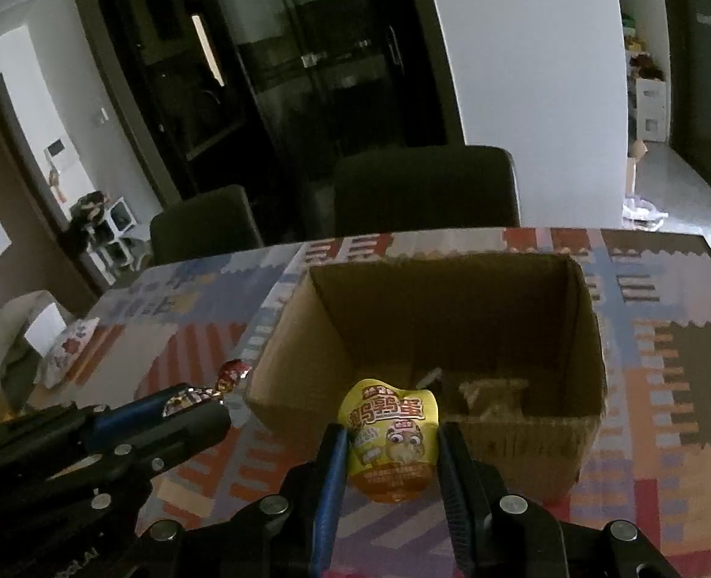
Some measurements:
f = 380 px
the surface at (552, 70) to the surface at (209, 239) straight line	116.4 cm
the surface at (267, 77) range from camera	137.0 cm
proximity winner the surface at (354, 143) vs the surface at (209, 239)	the surface at (209, 239)
